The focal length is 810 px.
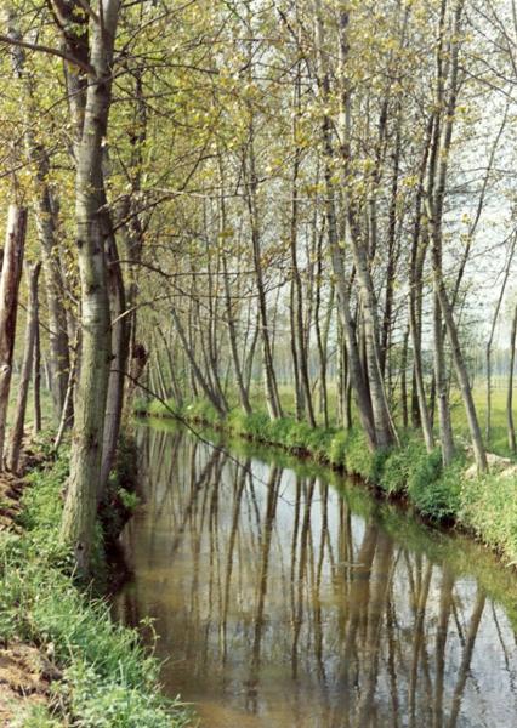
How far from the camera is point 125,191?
25.9 ft

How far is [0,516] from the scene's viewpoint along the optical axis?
962 cm

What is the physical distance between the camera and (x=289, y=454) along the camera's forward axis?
2641 cm

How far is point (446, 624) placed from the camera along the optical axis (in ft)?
31.3

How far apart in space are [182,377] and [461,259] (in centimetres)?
3671

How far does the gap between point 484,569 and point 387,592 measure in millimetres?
1995

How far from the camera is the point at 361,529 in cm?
1491

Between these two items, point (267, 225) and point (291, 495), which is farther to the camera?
point (267, 225)

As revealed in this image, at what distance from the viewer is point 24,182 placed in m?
10.0

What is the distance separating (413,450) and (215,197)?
12.0 metres

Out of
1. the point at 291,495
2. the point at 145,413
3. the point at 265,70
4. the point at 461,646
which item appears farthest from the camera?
the point at 145,413

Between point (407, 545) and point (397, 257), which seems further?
point (397, 257)

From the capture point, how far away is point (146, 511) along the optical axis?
16578 mm

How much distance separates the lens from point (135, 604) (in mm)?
9992

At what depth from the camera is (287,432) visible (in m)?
28.0

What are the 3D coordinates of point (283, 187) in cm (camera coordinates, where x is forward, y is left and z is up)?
(2341, -72, 513)

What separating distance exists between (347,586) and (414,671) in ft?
10.5

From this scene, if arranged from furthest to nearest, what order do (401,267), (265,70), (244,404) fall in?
(244,404) → (401,267) → (265,70)

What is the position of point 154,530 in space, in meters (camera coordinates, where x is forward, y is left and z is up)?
(14.67, 1.89, -3.04)

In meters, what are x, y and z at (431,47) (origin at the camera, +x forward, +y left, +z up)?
(14.23, -3.05, 5.58)

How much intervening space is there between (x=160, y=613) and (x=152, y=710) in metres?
4.52

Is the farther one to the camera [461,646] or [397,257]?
[397,257]

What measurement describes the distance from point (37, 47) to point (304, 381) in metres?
20.5
